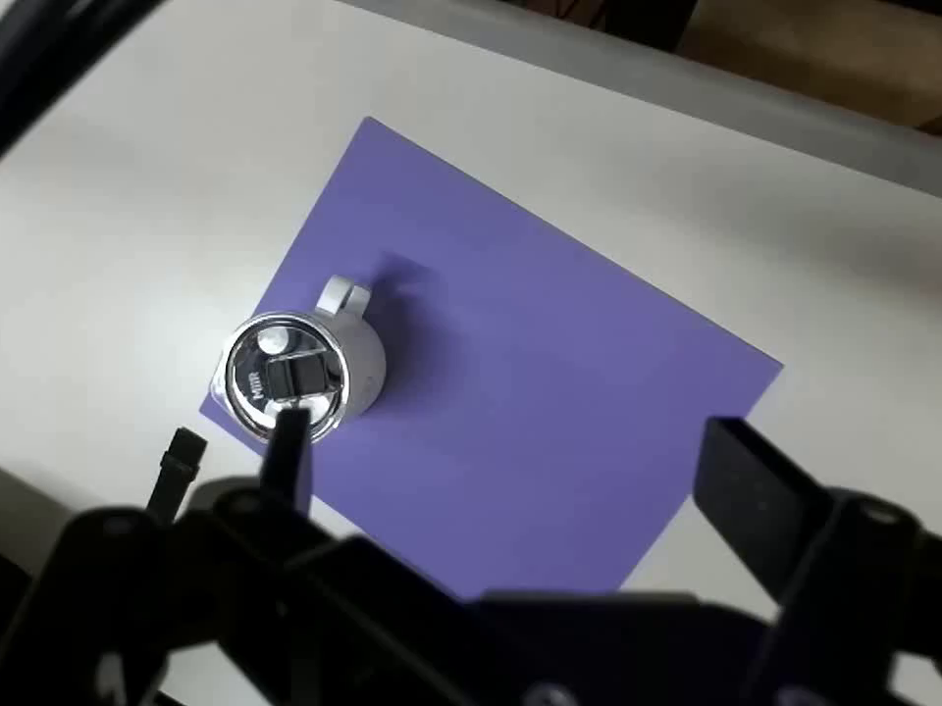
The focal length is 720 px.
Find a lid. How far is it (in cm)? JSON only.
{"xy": [263, 370], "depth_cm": 44.5}
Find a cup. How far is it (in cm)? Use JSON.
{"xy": [367, 367], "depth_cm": 46.8}
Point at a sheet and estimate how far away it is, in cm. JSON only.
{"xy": [527, 334], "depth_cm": 50.1}
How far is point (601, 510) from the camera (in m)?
0.50
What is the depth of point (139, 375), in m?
0.58
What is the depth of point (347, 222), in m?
0.53
